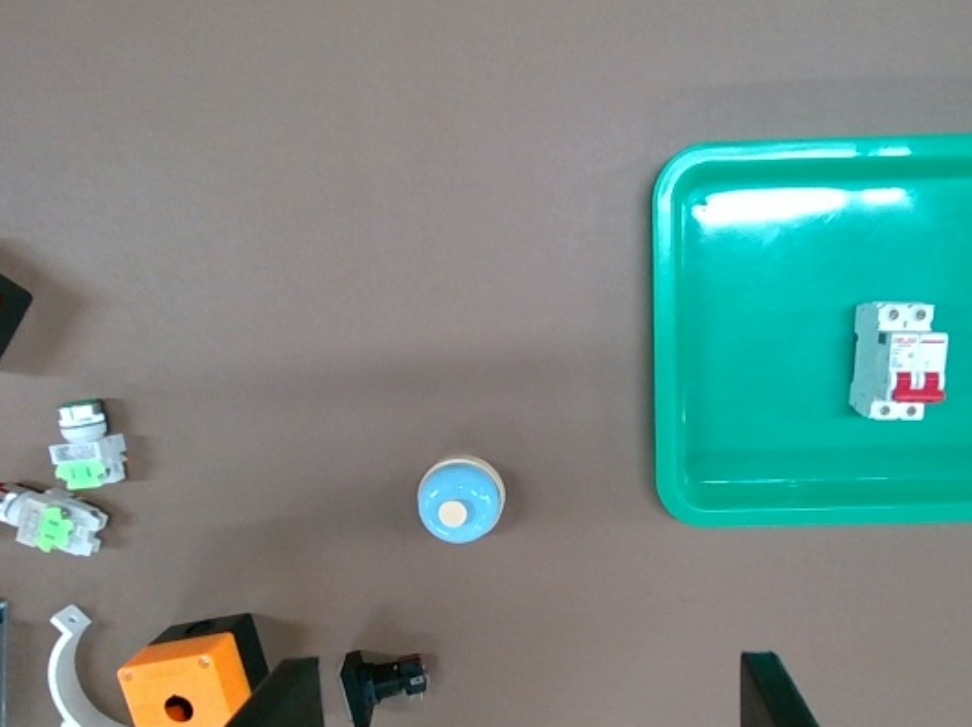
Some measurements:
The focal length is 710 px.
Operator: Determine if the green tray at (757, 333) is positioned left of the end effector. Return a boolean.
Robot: false
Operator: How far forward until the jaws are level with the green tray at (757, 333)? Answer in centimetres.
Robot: 35.8 cm
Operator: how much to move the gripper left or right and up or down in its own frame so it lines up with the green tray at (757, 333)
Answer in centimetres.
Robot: right 14.4 cm, then up 7.3 cm
